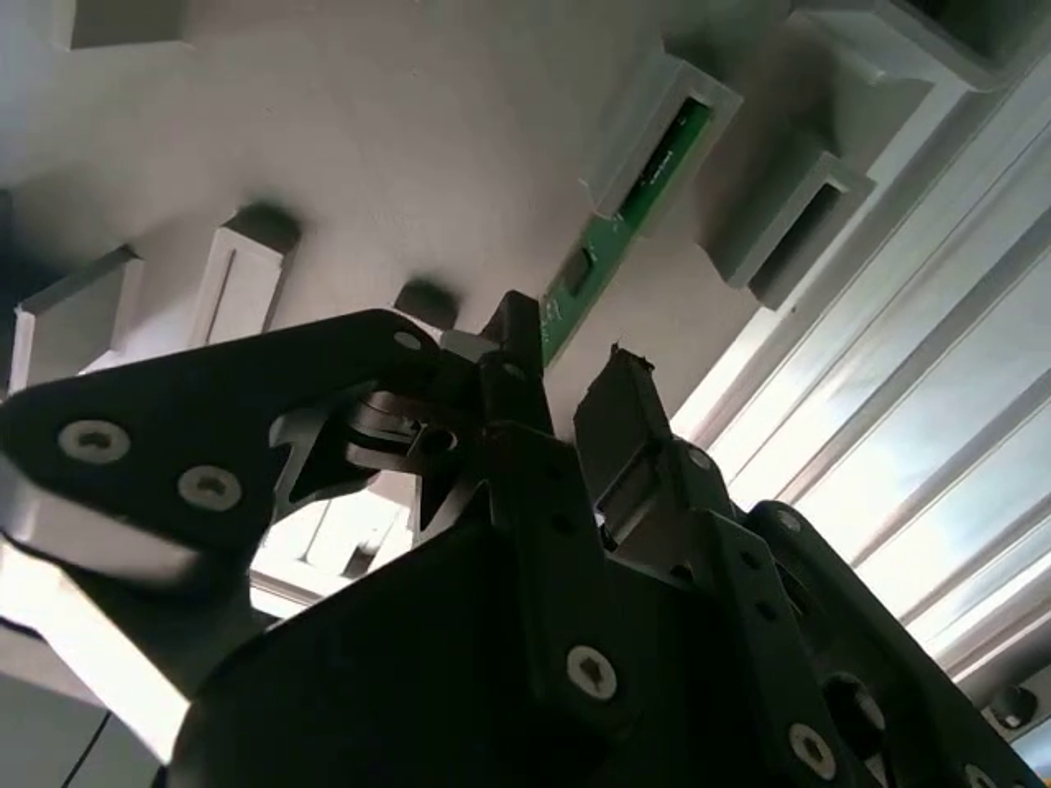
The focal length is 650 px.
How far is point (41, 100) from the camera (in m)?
0.16
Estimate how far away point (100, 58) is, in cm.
15.3
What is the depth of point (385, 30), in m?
0.15
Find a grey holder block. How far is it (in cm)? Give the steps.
Location: (669, 81)
Opposite edges: (604, 217), (701, 71)
Span in pixels = √((701 − 604)² + (217 − 71)²) = 175 px
Real span ≈ 3.5 cm
Depth = focal length × real span / span in pixels = 650 × 3.5 / 175 = 13.0 cm
